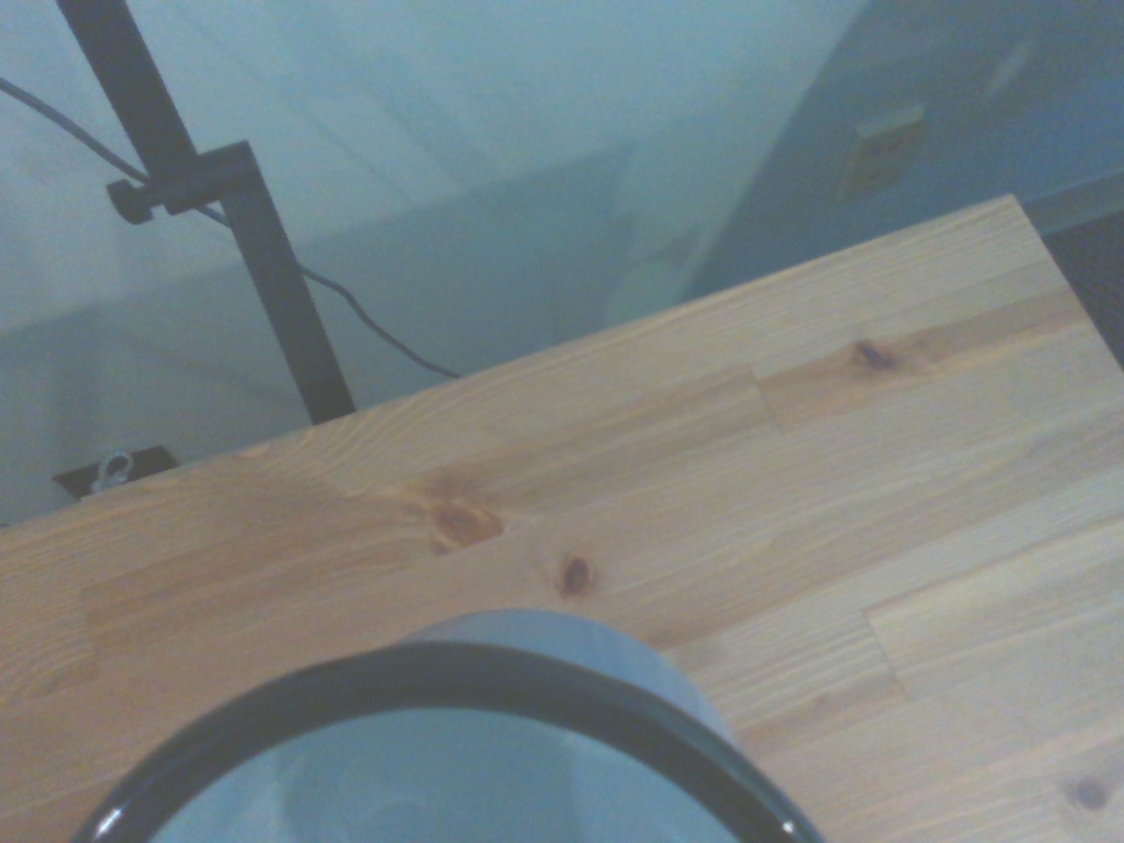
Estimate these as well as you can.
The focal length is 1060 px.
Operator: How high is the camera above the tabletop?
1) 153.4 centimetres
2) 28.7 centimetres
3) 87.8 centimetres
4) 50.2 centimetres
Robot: 4)
